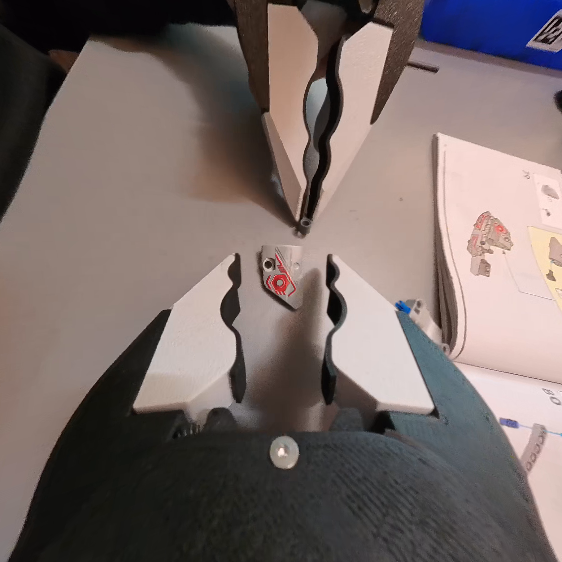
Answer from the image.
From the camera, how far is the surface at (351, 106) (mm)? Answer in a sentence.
The camera sees the surface at (351, 106) at a depth of 135 mm.
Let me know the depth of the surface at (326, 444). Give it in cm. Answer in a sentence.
Measured from the camera, the surface at (326, 444) is 5.1 cm away.
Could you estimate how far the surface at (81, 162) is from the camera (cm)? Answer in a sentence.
Relative to the camera, the surface at (81, 162) sits at a depth of 16.6 cm.
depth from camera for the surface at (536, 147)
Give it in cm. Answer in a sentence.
From where the picture was taken, the surface at (536, 147) is about 23.6 cm away.
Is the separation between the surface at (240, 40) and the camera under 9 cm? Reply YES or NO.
NO.
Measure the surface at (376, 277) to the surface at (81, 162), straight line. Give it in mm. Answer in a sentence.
The Euclidean distance from the surface at (376, 277) to the surface at (81, 162) measures 211 mm.
